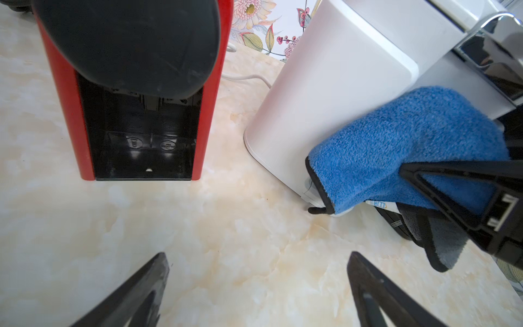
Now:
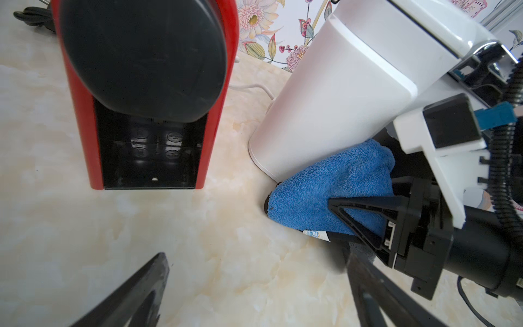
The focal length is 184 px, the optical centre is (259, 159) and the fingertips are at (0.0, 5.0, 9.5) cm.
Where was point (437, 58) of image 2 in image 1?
[441, 32]
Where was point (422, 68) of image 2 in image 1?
[424, 44]
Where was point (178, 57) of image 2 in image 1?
[165, 20]
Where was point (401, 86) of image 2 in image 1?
[401, 66]
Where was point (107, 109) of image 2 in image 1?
[91, 85]
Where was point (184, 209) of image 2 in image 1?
[180, 200]
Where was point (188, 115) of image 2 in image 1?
[179, 91]
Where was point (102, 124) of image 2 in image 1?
[90, 111]
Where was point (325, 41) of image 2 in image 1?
[322, 18]
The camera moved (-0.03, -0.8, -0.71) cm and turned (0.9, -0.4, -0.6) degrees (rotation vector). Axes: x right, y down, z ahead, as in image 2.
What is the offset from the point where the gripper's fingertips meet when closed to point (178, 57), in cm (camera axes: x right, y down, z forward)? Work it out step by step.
Same point in image 1: (165, 20)
Lens distortion: small
Corrected for the turn = (165, 20) rotated by (-0.9, 0.4, 0.6) degrees = (169, 24)
Parallax in y = 24 − 57 = -33 px
Pixels from centre = 24 − 159 = -135 px
Depth = (focal length × move down − pixels from centre × move ahead) / parallax = (184 × (-0.8) − (-135) × (-0.71)) / (-33) = (-147.2 − 95.85) / (-33) = -243.05 / (-33) = 7.4 cm
Right of the camera ≈ -3.3 cm
Down from the camera ≈ -3.8 cm
Offset = (right, down, depth) − fingertips = (-3.3, -3.8, 7.4) − (0.0, 5.0, 9.5) = (-3.3, -8.8, -2.1) cm
Between the fingers? no
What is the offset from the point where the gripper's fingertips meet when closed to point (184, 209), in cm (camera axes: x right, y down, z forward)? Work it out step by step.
Same point in image 1: (180, 200)
Lens distortion: small
Corrected for the turn = (180, 200) rotated by (-0.9, 0.4, 0.6) degrees = (181, 202)
Parallax in y = 202 − 209 = -7 px, too small to triangulate
Depth by eye ≈ 20.4 cm
Right of the camera ≈ -8.3 cm
Down from the camera ≈ 5.2 cm
Offset = (right, down, depth) − fingertips = (-8.3, 5.2, 20.4) − (0.0, 5.0, 9.5) = (-8.3, 0.2, 10.9) cm
Between the fingers? no
